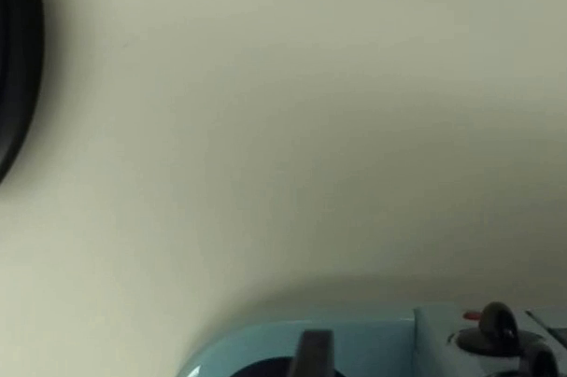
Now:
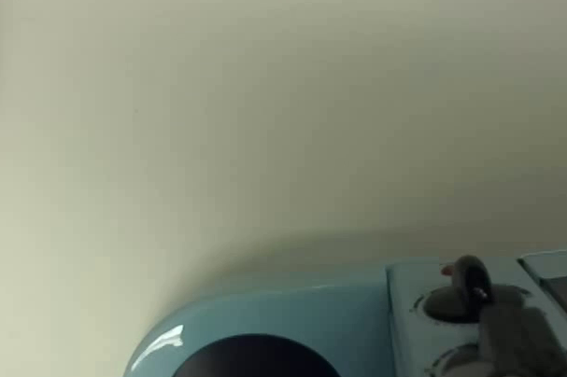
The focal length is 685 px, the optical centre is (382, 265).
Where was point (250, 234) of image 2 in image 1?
[293, 271]
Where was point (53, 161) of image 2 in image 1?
[129, 190]
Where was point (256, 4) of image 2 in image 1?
[325, 77]
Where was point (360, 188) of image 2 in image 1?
[393, 239]
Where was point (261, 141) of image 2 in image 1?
[313, 191]
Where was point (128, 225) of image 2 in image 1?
[186, 252]
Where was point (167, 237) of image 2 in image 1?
[219, 266]
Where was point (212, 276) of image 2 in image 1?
[254, 305]
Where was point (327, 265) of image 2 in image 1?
[356, 304]
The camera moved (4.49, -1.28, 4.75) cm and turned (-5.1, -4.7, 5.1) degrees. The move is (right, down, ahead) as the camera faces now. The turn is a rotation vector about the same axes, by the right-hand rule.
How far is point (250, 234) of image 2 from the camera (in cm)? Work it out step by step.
Same point in image 1: (293, 271)
Lens distortion: small
Corrected for the turn = (293, 271) rotated by (5.1, 4.7, -5.1) degrees = (348, 216)
Disparity in x = 348 - 250 = 98 px
Pixels from centre = 348 - 382 = -34 px
Depth = (focal length * move right - pixels from centre * move ahead) / disparity = (685 * 4.49 - (-34) * 4.75) / 98 = (3075.65 - (-161.5)) / 98 = 3237.15 / 98 = 33.0 cm
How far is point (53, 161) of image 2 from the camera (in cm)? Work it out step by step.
Same point in image 1: (129, 190)
Lens distortion: small
Corrected for the turn = (129, 190) rotated by (5.1, 4.7, -5.1) degrees = (180, 151)
Disparity in x = 180 - 53 = 127 px
Pixels from centre = 180 - 382 = -202 px
Depth = (focal length * move right - pixels from centre * move ahead) / disparity = (685 * 4.49 - (-202) * 4.75) / 127 = (3075.65 - (-959.5)) / 127 = 4035.15 / 127 = 31.8 cm
